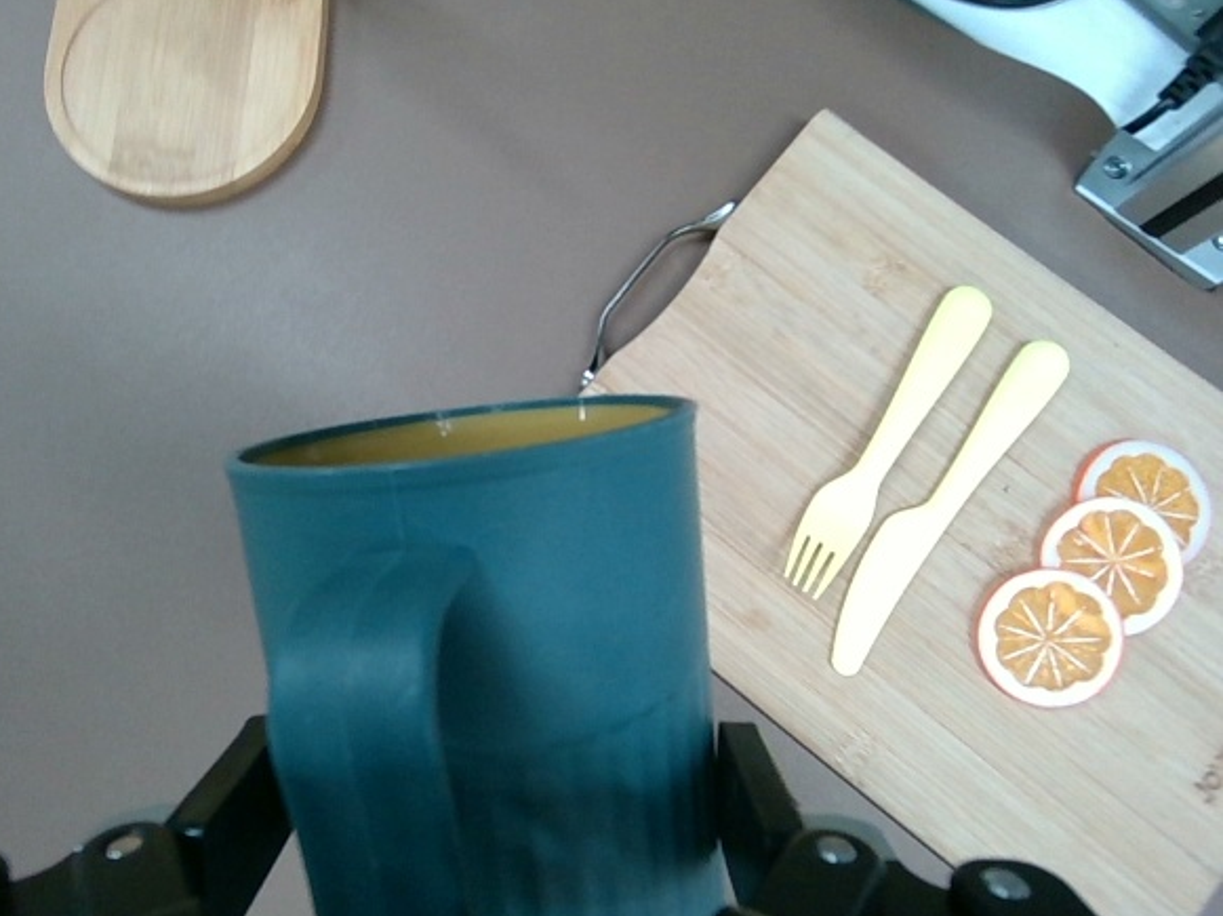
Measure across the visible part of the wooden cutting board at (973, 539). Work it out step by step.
Physical span: about 23.6 cm
Edges: (820, 754), (1126, 327)
Span in pixels = sqrt((1126 - 820)^2 + (754 - 327)^2) = 525 px
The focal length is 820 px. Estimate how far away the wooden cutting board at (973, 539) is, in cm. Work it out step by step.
Depth = focal length * physical span / span in pixels = 820 * 23.6 / 525 = 36.9 cm
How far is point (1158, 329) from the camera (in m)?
0.377
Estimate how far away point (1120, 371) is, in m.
0.361
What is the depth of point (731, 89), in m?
0.406
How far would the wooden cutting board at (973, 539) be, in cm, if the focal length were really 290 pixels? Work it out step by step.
Depth = focal length * physical span / span in pixels = 290 * 23.6 / 525 = 13.0 cm
